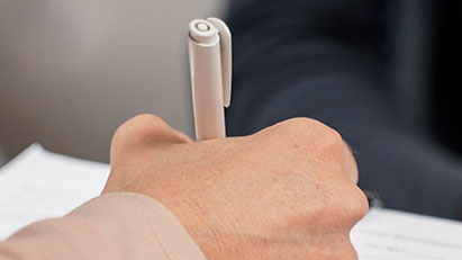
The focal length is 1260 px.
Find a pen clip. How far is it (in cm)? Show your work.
Pixel: (225, 56)
Opposite edges: (220, 19), (228, 106)
Apparent span = sqrt((228 - 220)^2 + (106 - 19)^2) = 87 px
Real span ≈ 3.3 cm
Depth = focal length * real span / apparent span = 1260 * 3.3 / 87 = 47.8 cm
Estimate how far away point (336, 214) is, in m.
0.471
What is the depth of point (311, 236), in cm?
46.9
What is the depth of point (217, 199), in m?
0.458
